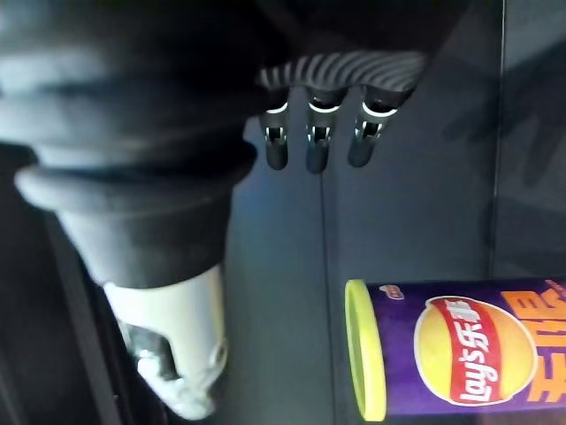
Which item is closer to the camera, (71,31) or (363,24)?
(71,31)

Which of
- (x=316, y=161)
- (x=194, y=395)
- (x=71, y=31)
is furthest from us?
(x=316, y=161)

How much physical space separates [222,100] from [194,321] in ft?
0.177

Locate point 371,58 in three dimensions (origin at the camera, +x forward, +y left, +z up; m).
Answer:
(0.067, -0.024, 0.041)

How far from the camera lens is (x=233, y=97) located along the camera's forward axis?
51mm

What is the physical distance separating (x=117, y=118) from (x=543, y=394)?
6.70 inches

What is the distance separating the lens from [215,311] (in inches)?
2.89

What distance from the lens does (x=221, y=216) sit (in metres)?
0.062

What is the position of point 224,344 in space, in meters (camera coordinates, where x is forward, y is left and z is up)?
(0.081, 0.016, -0.037)

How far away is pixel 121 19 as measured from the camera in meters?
0.036

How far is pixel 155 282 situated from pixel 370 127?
12.6cm

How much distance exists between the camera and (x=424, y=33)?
0.205 feet

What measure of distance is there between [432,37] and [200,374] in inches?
4.27

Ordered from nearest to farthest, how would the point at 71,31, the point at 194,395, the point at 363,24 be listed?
the point at 71,31
the point at 363,24
the point at 194,395

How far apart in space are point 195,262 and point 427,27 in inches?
3.01

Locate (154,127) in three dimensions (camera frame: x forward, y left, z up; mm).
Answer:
(44, 20, 16)

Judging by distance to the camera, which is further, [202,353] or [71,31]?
[202,353]

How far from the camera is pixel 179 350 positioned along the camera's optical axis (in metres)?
0.072

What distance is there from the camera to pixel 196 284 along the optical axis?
6.6cm

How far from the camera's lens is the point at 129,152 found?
0.046 m

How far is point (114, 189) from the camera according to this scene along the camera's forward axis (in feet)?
0.159

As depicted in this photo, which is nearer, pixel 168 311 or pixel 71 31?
pixel 71 31

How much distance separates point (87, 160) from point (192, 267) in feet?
0.099
